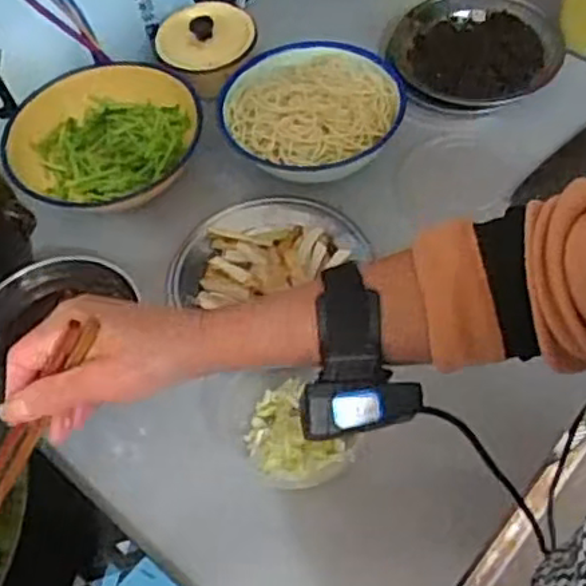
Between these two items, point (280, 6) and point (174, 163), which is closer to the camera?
point (174, 163)

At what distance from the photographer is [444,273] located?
44.1 centimetres

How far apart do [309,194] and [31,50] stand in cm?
31.2

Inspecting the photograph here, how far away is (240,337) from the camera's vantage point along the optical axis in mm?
436

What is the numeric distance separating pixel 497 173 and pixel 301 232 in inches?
8.81

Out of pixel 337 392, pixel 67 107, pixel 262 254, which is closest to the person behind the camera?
pixel 337 392

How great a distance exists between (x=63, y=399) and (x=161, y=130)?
425 millimetres

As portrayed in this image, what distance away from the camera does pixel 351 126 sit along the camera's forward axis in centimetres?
71.7

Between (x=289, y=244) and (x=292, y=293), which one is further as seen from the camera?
(x=289, y=244)

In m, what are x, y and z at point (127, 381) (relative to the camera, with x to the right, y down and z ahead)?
(-0.090, 0.048, 0.424)

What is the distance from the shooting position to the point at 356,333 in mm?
439

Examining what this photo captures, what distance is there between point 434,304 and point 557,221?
0.084 metres

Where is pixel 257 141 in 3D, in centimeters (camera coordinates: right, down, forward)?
(-3.3, -14.4, 72.7)

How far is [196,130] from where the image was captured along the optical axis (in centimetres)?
76.5

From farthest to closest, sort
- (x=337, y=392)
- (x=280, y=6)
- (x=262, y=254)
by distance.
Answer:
(x=280, y=6)
(x=262, y=254)
(x=337, y=392)

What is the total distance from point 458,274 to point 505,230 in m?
0.037

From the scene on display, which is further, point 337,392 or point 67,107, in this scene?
point 67,107

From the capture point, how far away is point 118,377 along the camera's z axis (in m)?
0.419

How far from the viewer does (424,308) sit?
1.455 feet

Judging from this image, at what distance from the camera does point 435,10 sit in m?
0.886

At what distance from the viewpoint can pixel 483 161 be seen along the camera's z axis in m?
0.797

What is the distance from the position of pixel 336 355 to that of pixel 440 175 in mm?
405

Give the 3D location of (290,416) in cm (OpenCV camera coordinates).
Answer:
(-0.1, 9.9, 61.9)
